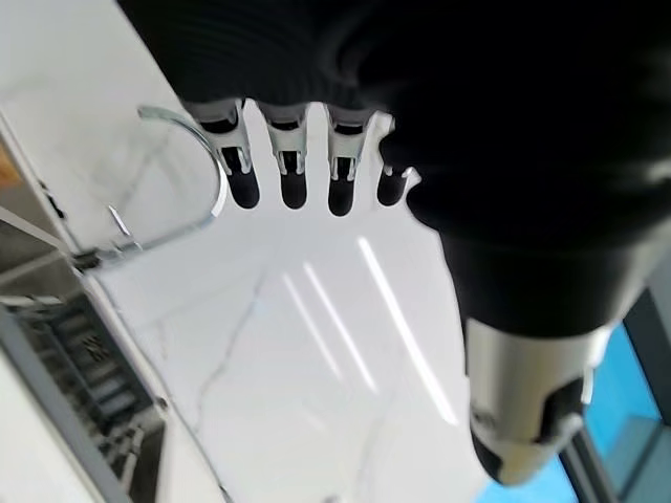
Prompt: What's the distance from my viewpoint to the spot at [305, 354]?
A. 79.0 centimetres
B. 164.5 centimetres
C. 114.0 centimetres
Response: A

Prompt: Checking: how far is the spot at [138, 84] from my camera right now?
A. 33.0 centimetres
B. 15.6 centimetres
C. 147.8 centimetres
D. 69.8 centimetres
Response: D

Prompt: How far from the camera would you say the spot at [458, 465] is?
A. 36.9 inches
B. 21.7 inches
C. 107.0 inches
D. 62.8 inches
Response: A

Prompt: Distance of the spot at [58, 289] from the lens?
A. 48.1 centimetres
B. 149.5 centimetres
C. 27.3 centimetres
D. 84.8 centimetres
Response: A

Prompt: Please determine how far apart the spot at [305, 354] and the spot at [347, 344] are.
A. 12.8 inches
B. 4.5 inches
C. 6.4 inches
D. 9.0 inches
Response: B

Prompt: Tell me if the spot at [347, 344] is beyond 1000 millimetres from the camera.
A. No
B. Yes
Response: A

